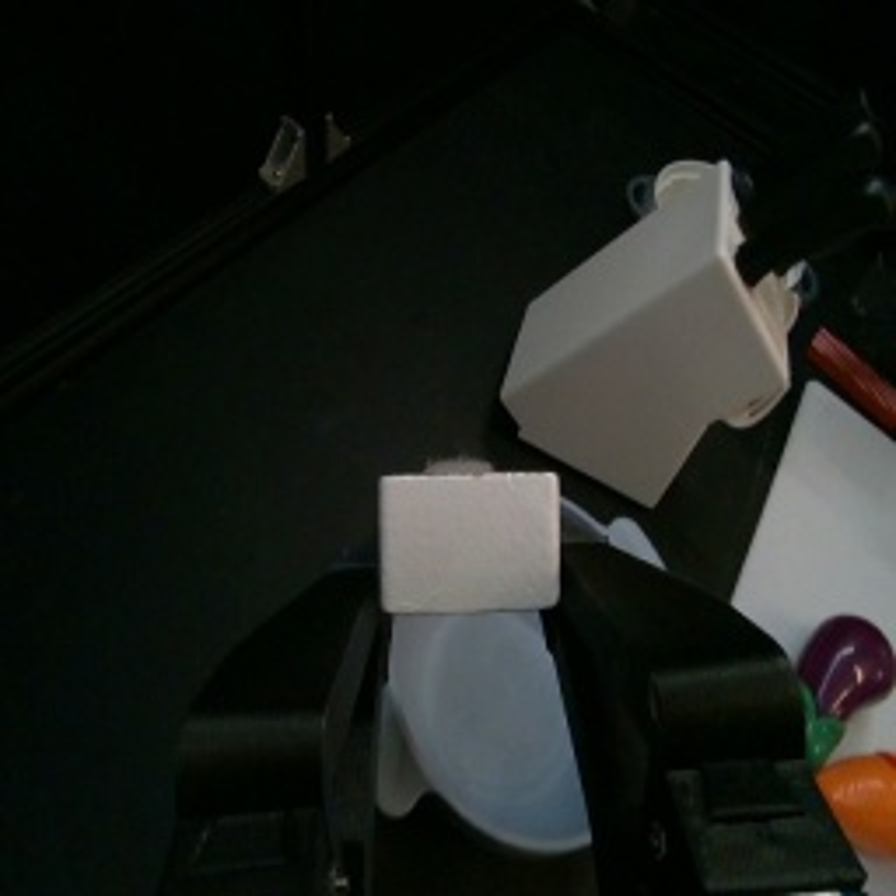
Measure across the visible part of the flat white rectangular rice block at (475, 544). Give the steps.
Real size ≈ 3.4 cm
Endpoints: (379, 544), (558, 544)
Apparent size = 558 - 379 = 179 px
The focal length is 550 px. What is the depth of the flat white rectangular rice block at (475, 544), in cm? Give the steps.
Distance from the camera = focal length · real size / apparent size = 550 · 3.4 / 179 = 10.4 cm
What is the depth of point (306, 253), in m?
0.43
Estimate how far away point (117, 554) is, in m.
0.30
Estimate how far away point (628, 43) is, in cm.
67.1
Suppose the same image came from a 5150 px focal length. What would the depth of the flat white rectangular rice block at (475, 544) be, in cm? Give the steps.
Distance from the camera = focal length · real size / apparent size = 5150 · 3.4 / 179 = 97.8 cm
